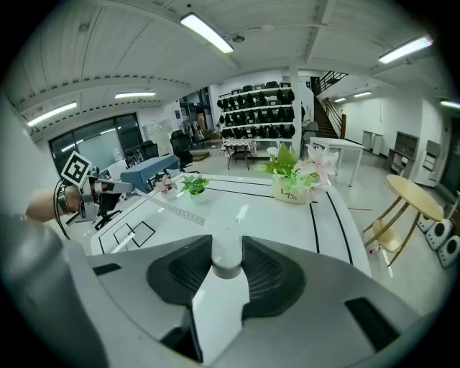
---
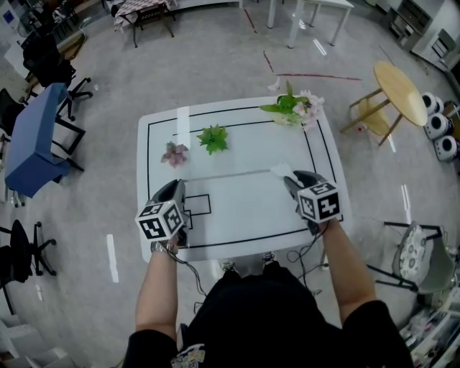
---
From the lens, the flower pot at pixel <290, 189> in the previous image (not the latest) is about 0.23 m away.
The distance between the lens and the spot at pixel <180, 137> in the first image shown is 2.31 m.
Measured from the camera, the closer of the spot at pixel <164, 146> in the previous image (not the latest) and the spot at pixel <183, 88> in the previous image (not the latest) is the spot at pixel <183, 88> in the previous image (not the latest).
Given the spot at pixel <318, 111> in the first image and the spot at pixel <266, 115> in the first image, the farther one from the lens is the spot at pixel <318, 111> in the first image.
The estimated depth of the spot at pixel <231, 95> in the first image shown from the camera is 2.43 m.
